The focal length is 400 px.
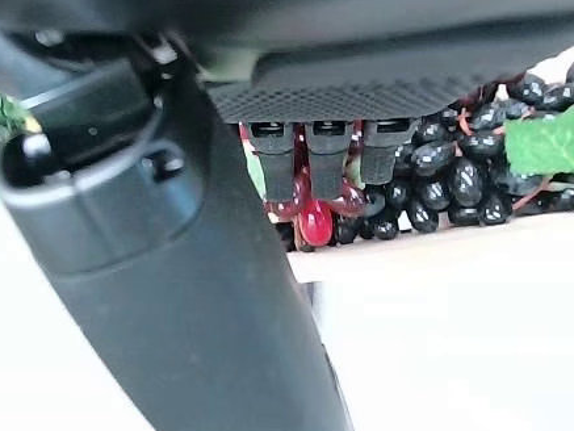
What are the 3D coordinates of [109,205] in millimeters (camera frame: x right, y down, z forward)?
(-23, -1, 50)

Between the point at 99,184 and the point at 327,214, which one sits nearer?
the point at 99,184

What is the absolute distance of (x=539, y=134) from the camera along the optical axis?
0.617 ft

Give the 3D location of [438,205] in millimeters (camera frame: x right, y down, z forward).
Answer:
(94, -6, 250)

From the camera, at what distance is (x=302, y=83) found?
0.07 metres

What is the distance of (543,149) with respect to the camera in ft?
0.62

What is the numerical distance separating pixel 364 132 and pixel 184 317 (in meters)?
0.11

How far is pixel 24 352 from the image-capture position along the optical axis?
2.957ft

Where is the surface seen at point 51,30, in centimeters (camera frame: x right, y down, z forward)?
(-2.7, -2.1, 4.6)

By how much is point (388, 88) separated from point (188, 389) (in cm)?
6.7

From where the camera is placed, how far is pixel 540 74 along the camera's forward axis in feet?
0.81

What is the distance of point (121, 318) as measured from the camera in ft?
0.19

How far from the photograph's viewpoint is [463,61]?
0.06 m

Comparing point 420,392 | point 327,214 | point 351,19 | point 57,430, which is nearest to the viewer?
point 351,19

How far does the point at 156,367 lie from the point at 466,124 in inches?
9.68

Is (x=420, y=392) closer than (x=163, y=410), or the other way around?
(x=163, y=410)

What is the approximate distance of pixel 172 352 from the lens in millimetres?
62

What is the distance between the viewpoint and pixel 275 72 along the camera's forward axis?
62mm

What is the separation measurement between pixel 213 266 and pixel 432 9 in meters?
0.04

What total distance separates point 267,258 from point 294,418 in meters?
0.03

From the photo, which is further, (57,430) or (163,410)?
(57,430)

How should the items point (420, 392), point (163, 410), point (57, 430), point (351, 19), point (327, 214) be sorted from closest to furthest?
1. point (351, 19)
2. point (163, 410)
3. point (327, 214)
4. point (420, 392)
5. point (57, 430)
